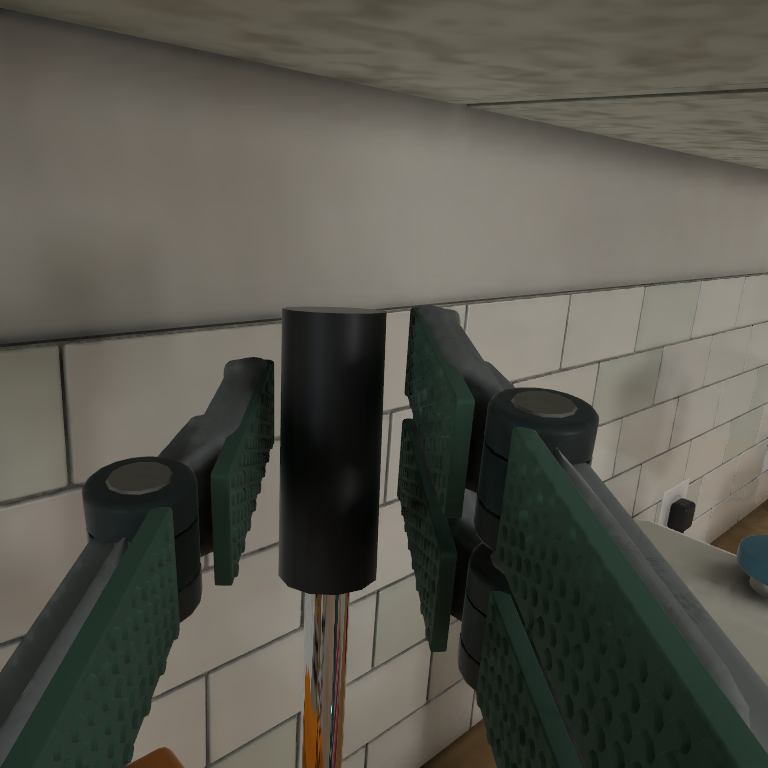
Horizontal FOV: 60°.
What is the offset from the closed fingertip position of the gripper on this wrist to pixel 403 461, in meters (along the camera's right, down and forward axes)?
(0.017, 0.008, 0.018)

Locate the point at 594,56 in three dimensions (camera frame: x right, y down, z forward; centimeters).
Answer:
(9.0, -14.0, 28.7)

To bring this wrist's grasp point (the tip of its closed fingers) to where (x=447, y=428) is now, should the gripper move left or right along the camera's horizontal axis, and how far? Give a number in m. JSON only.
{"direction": "right", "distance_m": 0.024}

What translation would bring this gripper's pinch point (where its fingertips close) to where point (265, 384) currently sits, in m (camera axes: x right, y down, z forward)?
(-0.019, -0.014, 0.002)

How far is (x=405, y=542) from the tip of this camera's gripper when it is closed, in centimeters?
38.2

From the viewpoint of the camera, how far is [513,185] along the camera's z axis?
0.54 m

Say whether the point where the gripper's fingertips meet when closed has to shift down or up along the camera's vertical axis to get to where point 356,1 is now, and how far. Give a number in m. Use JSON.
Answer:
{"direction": "up", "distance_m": 0.144}

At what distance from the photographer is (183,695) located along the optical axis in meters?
0.42

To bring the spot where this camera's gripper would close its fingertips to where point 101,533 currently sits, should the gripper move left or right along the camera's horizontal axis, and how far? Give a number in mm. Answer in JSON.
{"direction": "left", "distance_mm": 37}

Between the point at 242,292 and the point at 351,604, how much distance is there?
0.855 feet

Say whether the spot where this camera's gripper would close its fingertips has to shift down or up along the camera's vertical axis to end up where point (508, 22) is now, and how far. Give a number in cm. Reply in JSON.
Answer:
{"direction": "up", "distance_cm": 14.4}

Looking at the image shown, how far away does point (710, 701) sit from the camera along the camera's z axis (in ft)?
0.20

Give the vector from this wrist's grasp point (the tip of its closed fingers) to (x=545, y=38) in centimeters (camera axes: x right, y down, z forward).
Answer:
(7.5, -14.9, 8.6)

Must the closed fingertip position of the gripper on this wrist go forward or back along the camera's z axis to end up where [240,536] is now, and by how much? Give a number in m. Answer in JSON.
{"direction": "back", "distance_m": 0.035}

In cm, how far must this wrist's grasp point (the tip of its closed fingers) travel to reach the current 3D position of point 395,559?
38.2

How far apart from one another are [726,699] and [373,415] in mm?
109

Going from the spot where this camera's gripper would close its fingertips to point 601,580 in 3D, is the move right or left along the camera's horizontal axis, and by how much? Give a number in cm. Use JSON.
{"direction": "right", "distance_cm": 3.7}

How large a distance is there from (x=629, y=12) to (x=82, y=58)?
0.23 metres

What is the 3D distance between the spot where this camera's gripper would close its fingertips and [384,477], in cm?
33.1

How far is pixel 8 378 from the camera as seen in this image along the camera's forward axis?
0.996 ft
